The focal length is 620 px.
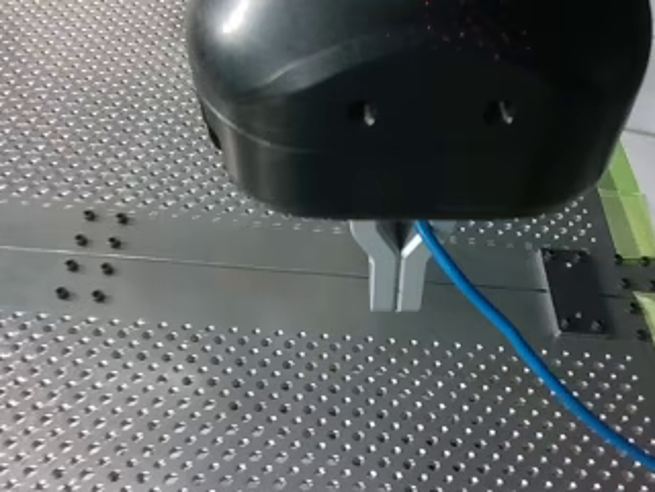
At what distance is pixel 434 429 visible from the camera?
501 millimetres

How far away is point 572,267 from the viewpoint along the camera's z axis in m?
0.616

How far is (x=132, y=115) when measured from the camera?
27.62 inches

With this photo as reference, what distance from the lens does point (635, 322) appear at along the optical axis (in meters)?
0.585

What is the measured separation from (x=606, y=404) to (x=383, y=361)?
19.7 cm

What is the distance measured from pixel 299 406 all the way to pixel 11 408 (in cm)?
22.1

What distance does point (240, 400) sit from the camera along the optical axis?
1.647 ft

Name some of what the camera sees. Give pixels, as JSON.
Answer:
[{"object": "cable", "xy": [527, 359]}]

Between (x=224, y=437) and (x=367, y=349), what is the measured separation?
14.2 cm

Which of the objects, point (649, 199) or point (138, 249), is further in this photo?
point (649, 199)

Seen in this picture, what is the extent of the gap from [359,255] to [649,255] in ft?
1.009

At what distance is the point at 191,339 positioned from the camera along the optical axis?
53.6 cm

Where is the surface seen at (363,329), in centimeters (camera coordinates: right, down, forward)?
(3.2, 7.5, 55.5)

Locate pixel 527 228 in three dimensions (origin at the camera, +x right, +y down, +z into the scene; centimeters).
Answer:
(21.0, -1.8, 65.0)

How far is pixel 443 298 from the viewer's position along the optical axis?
584 mm

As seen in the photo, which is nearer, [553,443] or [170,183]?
[553,443]

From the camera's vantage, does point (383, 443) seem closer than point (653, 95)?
Yes

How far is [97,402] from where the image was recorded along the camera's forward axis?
1.614 feet
